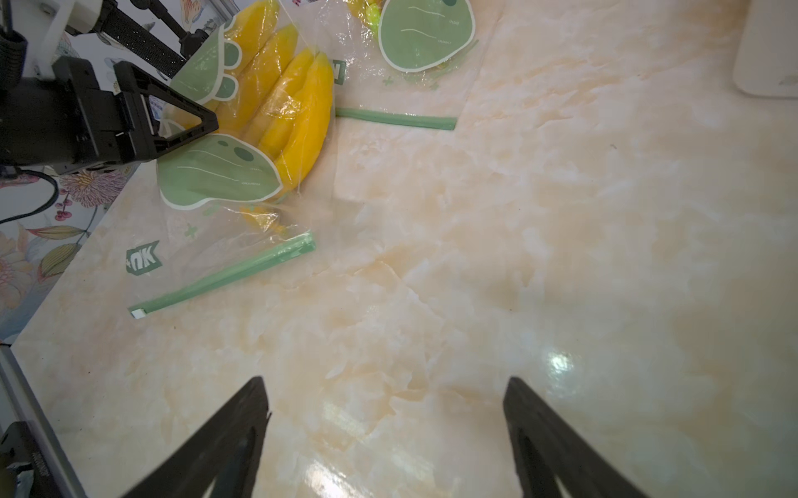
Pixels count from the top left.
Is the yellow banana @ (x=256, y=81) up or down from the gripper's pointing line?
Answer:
up
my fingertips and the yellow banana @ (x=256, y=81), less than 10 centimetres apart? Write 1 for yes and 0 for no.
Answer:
0
